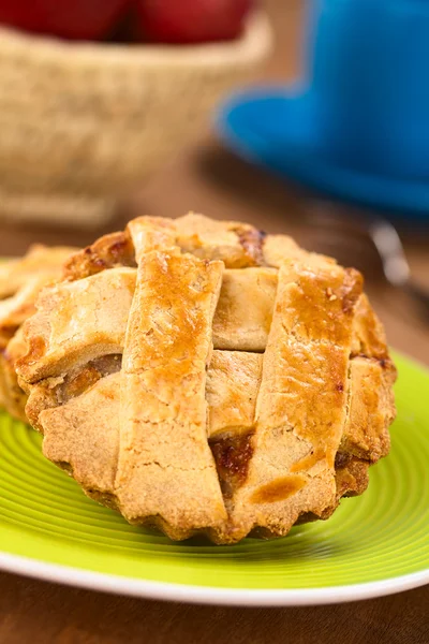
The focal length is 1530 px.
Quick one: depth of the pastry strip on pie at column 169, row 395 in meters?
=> Roughly 0.367 m from the viewpoint.
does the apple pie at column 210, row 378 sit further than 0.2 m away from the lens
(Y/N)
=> Y
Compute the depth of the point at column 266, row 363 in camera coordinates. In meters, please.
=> About 0.383 m from the camera.
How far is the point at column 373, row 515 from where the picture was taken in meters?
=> I'd estimate 0.409 m.
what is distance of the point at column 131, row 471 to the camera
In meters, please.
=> About 0.362 m.
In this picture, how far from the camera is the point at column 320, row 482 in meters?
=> It's 0.374 m away.
